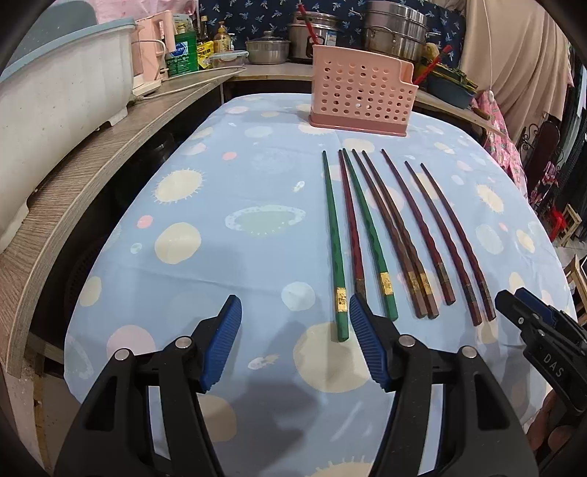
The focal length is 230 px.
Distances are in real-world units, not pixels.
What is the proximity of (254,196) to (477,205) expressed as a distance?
11.84 inches

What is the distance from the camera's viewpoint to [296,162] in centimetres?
27.1

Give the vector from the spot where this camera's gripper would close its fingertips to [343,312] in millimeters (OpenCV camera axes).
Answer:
(35, 18, 19)

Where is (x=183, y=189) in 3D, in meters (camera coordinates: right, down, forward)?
(-0.128, -0.056, 0.235)

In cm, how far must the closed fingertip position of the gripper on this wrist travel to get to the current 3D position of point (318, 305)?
3.4

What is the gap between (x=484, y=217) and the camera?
0.225 metres

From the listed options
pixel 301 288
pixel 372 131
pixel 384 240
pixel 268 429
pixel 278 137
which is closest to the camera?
pixel 268 429

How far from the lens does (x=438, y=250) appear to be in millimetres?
190

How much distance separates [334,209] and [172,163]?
0.231m

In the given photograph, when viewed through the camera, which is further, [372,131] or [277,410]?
[372,131]

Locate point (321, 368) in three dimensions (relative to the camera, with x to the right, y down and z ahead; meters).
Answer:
(0.017, 0.084, 0.127)

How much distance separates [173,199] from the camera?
22.5cm

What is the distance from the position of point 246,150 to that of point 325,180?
0.402 ft

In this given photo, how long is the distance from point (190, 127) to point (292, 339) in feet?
1.965

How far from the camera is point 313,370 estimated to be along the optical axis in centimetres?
12.6

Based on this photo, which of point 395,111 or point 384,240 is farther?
point 395,111

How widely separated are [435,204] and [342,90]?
0.226 metres

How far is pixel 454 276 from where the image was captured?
0.170m

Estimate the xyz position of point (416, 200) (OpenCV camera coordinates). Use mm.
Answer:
(144, -45, 236)

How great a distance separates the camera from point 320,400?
0.371 feet

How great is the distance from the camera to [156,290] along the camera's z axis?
0.512ft

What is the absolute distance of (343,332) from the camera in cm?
14.1

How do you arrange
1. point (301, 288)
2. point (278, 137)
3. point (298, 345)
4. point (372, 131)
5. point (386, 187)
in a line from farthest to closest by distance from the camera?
point (372, 131) → point (278, 137) → point (386, 187) → point (301, 288) → point (298, 345)

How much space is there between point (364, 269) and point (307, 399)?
109 mm

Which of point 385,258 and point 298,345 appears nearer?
point 298,345

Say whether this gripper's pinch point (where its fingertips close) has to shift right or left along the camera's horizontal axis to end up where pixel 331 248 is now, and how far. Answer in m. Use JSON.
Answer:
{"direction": "right", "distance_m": 0.032}

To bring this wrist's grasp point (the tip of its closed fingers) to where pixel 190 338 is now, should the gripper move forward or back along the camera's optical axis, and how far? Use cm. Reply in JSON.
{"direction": "back", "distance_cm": 5.6}
